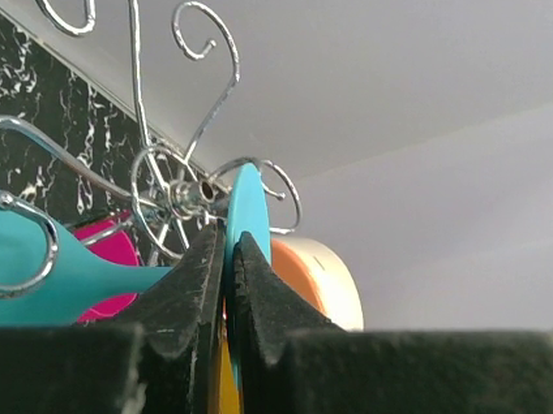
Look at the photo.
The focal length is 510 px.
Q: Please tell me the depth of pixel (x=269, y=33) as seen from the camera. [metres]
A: ~0.715 metres
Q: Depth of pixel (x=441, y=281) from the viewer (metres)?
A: ~0.813 metres
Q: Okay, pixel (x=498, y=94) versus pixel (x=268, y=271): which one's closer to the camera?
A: pixel (x=268, y=271)
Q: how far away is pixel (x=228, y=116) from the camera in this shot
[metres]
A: ~0.862 metres
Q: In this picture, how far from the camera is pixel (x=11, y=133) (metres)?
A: ~0.556 metres
